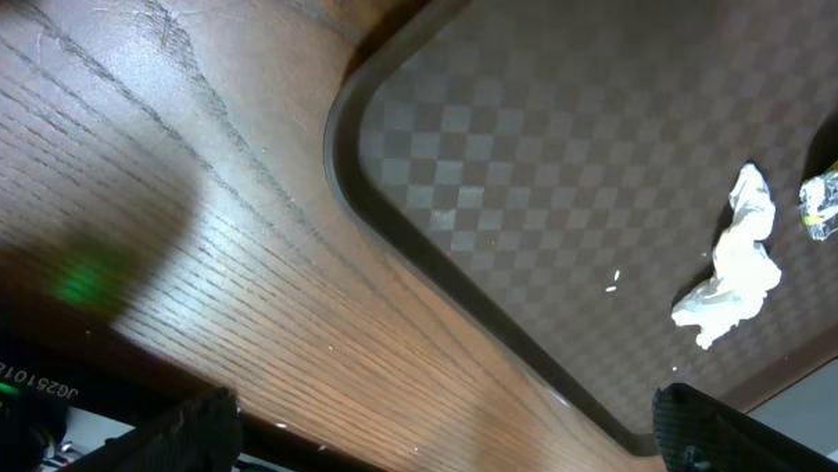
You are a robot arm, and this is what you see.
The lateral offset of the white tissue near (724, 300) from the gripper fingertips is 18.0 cm right.
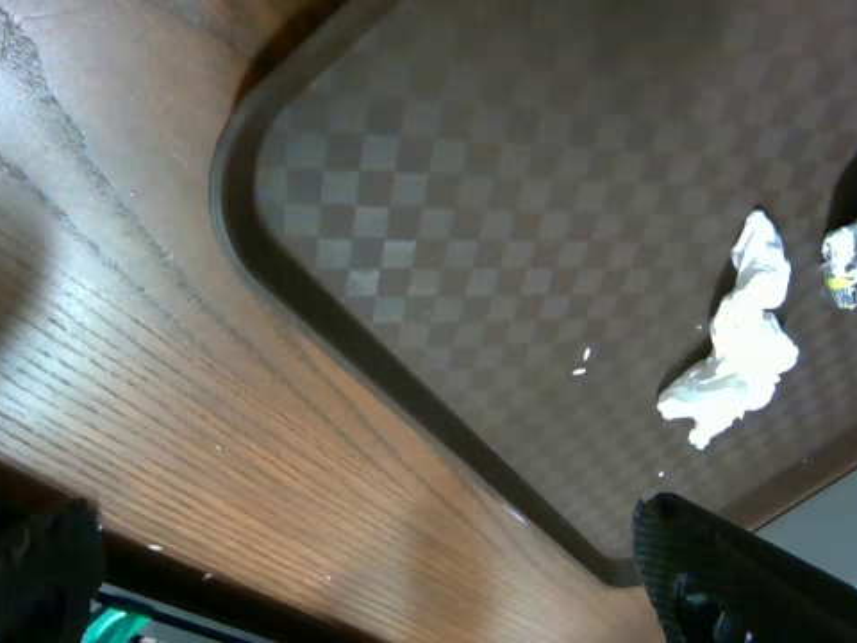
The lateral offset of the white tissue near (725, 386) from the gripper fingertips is 18.2 cm right.
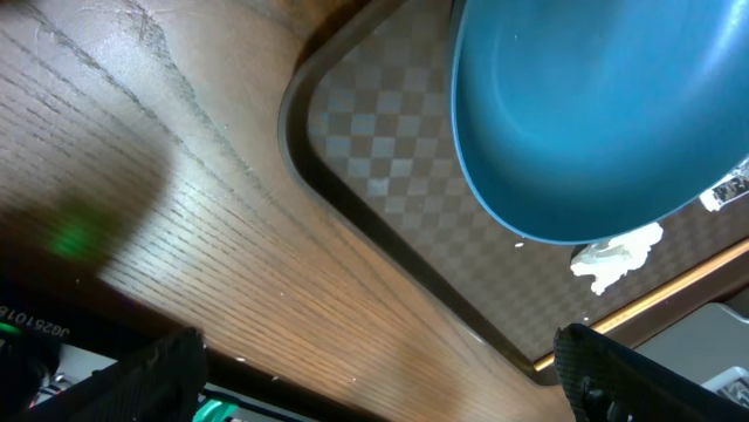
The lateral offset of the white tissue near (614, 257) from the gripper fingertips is 18.3 cm right.
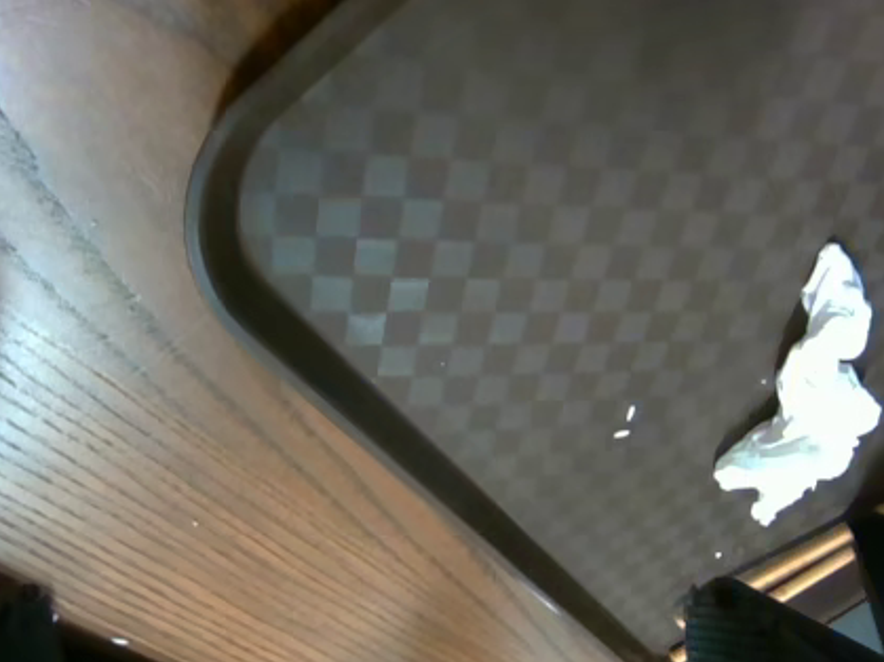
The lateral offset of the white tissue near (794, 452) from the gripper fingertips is 18.3 cm right.
